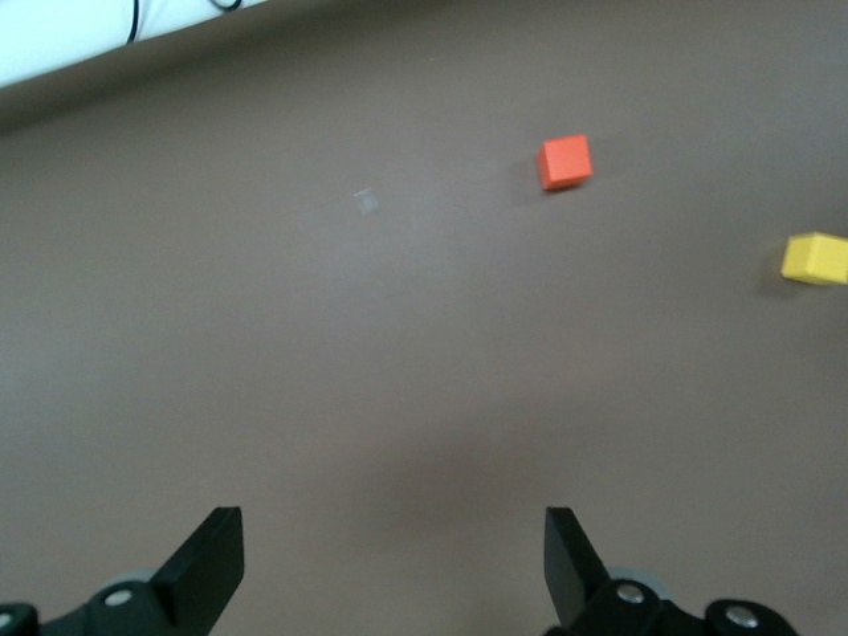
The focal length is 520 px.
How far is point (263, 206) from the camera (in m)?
0.652
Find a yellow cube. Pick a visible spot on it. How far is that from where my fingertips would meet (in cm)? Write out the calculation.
Where the fingertips would meet: pixel (396, 518), depth ≈ 16.4 cm
Yellow cube: pixel (814, 257), depth ≈ 61.1 cm
Ahead = object depth - fingertip depth = 61.1 - 16.4 = 44.7 cm
Right of the fingertips ≈ 47.4 cm
Down from the fingertips ≈ -14.2 cm
Distance = √(ahead² + right² + down²) = √(44.7² + 47.4² + (-14.2)²) = 66.7 cm
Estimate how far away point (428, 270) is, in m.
0.657
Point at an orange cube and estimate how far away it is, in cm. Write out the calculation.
Position in the image: (565, 162)
Opposite edges: (537, 167), (590, 158)
Apparent size = √((590 - 537)² + (167 - 158)²) = 54 px
Actual size ≈ 6.3 cm
Distance from the camera = focal length · actual size / apparent size = 520 · 6.3 / 54 = 60.7 cm
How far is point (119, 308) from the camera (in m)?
0.661
